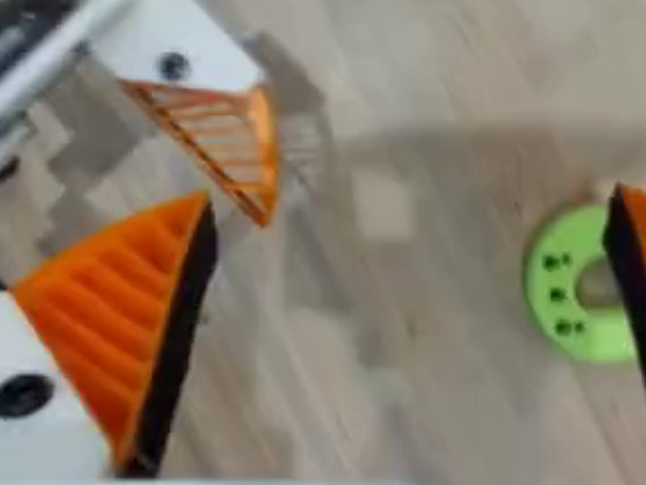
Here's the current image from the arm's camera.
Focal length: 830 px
Q: For this image, determine the depth of the spot at (x=590, y=463).
A: Approximately 493 mm.
Q: What distance is the spot at (x=223, y=12) from the camera at?
A: Approximately 472 mm.
Q: How much distance separates the camera from the spot at (x=121, y=130)?
A: Approximately 489 mm.
Q: How far does the spot at (x=497, y=1) lie from the point of view of this shot?
A: Approximately 456 mm.
Q: Give the depth of the spot at (x=597, y=445) relative to the camera.
A: Approximately 491 mm.
Q: i need the depth for the spot at (x=286, y=82)
A: Approximately 475 mm.
Q: Estimate the camera's range to the spot at (x=422, y=443).
A: Approximately 501 mm.
Q: The spot at (x=590, y=463) is how far from the spot at (x=121, y=130)?
A: Approximately 339 mm.
